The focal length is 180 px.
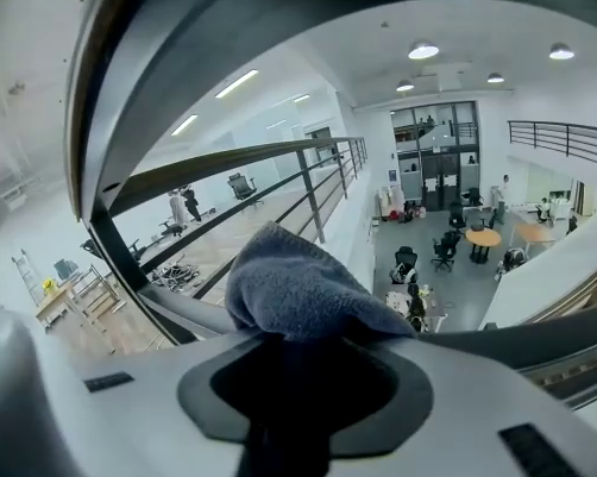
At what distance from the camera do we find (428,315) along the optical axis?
2.68 meters

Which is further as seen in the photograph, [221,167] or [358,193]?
[358,193]

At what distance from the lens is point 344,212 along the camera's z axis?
225.1 centimetres

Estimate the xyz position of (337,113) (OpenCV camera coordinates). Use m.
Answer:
(0.960, -3.150, 3.939)

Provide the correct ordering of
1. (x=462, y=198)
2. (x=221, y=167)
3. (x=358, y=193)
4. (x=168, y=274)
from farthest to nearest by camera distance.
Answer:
(x=462, y=198) > (x=358, y=193) > (x=168, y=274) > (x=221, y=167)

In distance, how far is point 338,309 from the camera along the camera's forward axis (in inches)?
3.59

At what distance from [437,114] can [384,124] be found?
89.30 inches

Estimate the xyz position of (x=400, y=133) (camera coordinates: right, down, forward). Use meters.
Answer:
(4.185, -4.336, 6.207)

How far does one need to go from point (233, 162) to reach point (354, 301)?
81.7cm

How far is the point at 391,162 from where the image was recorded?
6.69m

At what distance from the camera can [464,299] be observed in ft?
10.57

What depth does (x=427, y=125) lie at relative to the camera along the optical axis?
18.376 ft

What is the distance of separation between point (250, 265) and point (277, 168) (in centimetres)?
563.6

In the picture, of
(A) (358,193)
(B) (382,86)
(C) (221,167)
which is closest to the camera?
(C) (221,167)

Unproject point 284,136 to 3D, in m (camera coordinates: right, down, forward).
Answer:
(-0.407, -2.969, 4.803)

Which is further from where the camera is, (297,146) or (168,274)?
(168,274)

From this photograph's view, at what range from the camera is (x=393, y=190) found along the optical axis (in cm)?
708.6

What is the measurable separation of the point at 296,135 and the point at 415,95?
492.1 centimetres

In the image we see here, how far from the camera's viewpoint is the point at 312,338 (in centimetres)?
9.5

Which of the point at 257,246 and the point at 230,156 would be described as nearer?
the point at 257,246

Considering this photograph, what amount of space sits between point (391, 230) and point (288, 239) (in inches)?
306.73

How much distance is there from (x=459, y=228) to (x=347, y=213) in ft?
18.79

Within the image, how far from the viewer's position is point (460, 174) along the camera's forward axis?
575.7 cm
